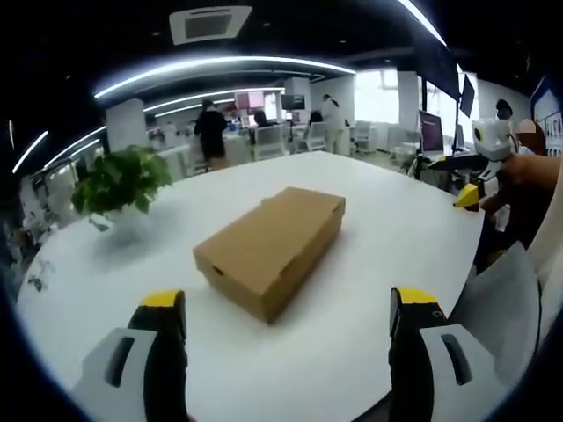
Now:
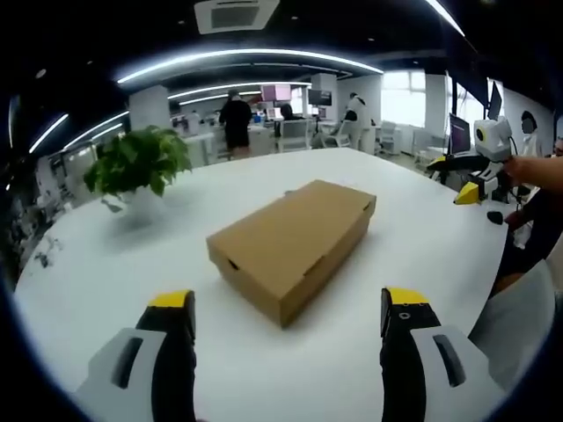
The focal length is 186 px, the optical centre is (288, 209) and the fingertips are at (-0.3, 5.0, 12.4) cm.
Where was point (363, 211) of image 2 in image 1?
[333, 213]
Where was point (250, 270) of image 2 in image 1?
[233, 274]
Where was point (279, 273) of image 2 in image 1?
[258, 274]
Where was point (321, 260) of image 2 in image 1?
[294, 261]
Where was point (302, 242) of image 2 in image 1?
[277, 245]
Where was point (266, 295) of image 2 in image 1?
[249, 295]
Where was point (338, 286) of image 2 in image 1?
[315, 283]
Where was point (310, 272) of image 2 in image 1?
[284, 271]
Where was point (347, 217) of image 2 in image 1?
[317, 220]
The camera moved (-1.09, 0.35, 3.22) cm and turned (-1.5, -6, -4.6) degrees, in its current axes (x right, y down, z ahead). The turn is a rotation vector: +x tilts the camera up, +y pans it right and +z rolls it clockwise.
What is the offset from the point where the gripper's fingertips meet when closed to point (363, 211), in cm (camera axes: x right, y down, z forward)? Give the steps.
Match in image 1: (333, 213)
Lens distortion: small
Corrected for the turn = (333, 213) rotated by (1.5, 6, 4.6) degrees = (354, 213)
Parallax in x = 354 - 363 = -9 px, too small to triangulate
Estimated depth ≈ 31.5 cm
Right of the camera ≈ 13.6 cm
Down from the camera ≈ 0.4 cm
From the fingertips = (right, down, depth) - fingertips = (13.6, 0.4, 31.5) - (-0.3, 5.0, 12.4) = (13.9, -4.6, 19.1) cm
Would the fingertips close on that exact spot? no
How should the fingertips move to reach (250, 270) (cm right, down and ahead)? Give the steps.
Match in image 1: (233, 274)
Lens distortion: small
Corrected for the turn = (233, 274) rotated by (1.5, 6, 4.6) degrees = (249, 263)
Parallax in y = 263 - 270 = -7 px, too small to triangulate
Estimated depth ≈ 20.6 cm
Right of the camera ≈ -4.4 cm
Down from the camera ≈ 7.1 cm
From the fingertips = (right, down, depth) - fingertips = (-4.4, 7.1, 20.6) - (-0.3, 5.0, 12.4) = (-4.1, 2.1, 8.2) cm
Would the fingertips close on that exact spot? no
